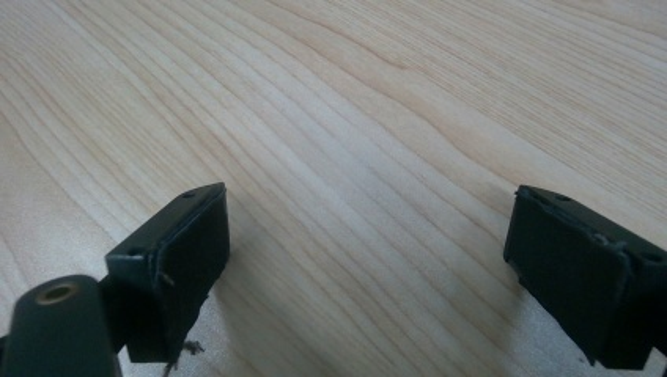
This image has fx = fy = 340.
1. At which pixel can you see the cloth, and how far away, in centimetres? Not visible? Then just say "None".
None
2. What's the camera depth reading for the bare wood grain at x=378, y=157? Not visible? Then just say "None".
Approx. 11.8 cm
